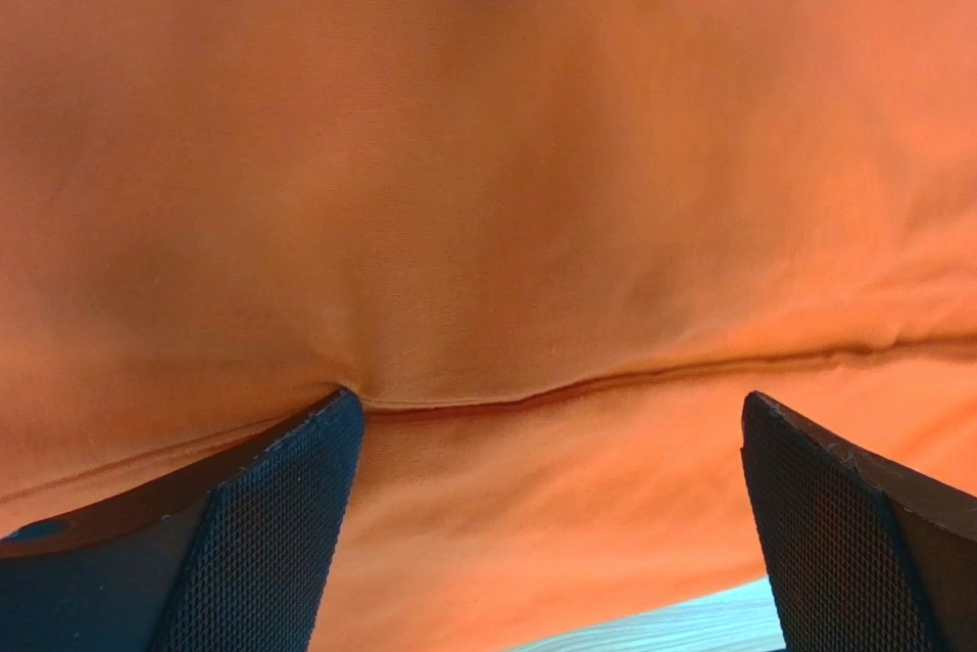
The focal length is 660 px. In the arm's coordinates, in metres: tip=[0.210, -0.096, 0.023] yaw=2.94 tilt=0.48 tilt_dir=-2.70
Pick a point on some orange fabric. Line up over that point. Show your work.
Orange fabric: at (554, 191)
Where the gripper would land: (524, 363)
Offset right in the image ≈ 0.009 m
Offset up in the image ≈ 0.043 m
Image right, in the arm's axes = (cos(yaw), sin(yaw)) = (cos(2.94), sin(2.94)) = (-0.980, 0.200)
Image up, in the arm's axes = (-sin(yaw), cos(yaw)) = (-0.200, -0.980)
Move = offset right × image right + offset up × image up = 0.009 × (-0.980, 0.200) + 0.043 × (-0.200, -0.980) = (-0.017, -0.040) m
Goal = tip + move = (0.210, -0.096) + (-0.017, -0.040) = (0.193, -0.136) m
Length of the move = √((-0.017)² + (-0.040)²) = 0.043 m
Already lined up (within 0.02 m)? 0.043 ≥ 0.02, so no
